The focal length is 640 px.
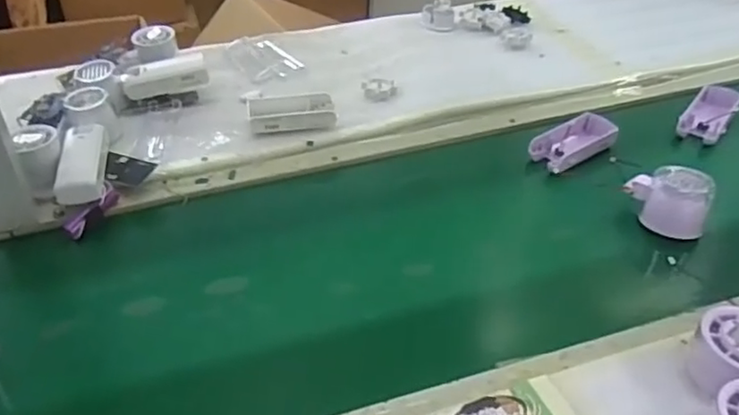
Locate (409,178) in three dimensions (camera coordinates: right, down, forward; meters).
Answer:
(0.045, -0.034, 0.742)

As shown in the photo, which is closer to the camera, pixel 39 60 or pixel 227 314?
pixel 227 314

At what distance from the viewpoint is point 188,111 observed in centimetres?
78.5

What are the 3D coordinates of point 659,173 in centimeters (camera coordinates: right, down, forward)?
(28.8, -3.5, 66.7)

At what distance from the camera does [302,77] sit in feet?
2.797

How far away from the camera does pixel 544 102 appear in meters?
0.830

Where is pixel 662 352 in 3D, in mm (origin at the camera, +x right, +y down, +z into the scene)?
(233, 115, 543)

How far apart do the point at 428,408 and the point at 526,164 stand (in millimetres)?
358

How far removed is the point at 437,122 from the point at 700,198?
0.294m

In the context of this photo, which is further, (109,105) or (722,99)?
(722,99)

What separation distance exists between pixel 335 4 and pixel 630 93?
1588 mm

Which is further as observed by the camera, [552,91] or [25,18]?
[25,18]

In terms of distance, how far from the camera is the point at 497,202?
72.7cm

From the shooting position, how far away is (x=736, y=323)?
1.668 feet

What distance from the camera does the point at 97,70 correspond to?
0.758m

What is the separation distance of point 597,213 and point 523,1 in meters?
0.466

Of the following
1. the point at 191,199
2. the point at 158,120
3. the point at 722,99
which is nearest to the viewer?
the point at 191,199

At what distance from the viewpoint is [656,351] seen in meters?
0.545

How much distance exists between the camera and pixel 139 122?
749mm

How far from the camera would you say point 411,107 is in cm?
81.6

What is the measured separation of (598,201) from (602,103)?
0.621ft

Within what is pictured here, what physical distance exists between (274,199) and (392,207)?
0.425ft

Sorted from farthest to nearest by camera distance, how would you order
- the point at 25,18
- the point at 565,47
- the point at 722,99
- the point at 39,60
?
1. the point at 25,18
2. the point at 39,60
3. the point at 565,47
4. the point at 722,99
